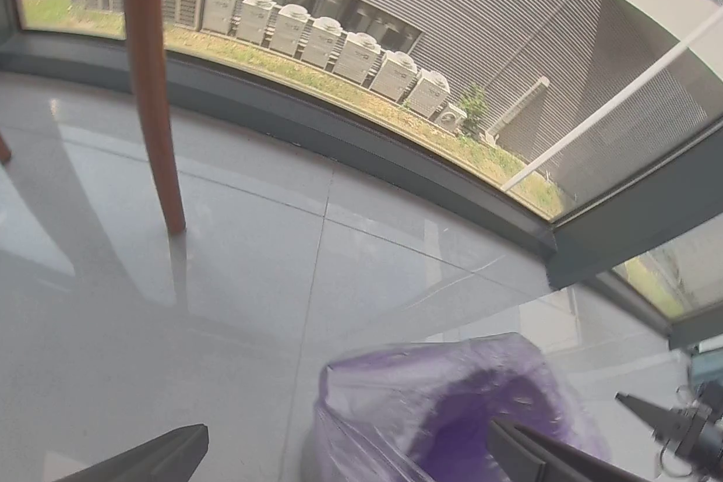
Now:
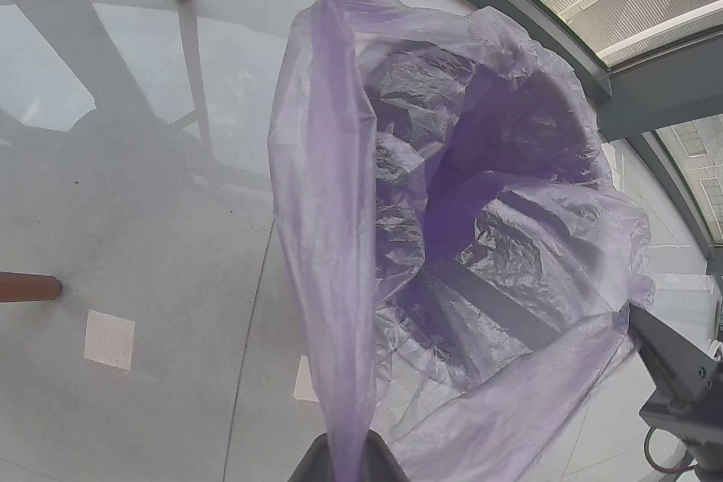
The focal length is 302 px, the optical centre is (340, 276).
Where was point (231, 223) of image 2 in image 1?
[244, 471]
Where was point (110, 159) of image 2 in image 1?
[119, 412]
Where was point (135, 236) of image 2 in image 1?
out of view
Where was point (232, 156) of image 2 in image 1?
[238, 409]
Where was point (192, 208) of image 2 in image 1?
[206, 461]
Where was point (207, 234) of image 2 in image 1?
out of view
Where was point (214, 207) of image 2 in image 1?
[226, 458]
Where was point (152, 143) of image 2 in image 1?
[160, 398]
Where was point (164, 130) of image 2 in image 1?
[171, 385]
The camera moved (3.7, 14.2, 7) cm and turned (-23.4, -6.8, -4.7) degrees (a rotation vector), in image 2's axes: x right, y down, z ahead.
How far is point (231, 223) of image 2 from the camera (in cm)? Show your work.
Same point in image 1: (244, 471)
Lens distortion: too large to triangulate
Depth by eye ≈ 33.1 cm
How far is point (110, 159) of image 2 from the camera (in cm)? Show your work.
Same point in image 1: (119, 412)
Lens distortion: too large to triangulate
Depth by eye ≈ 28.2 cm
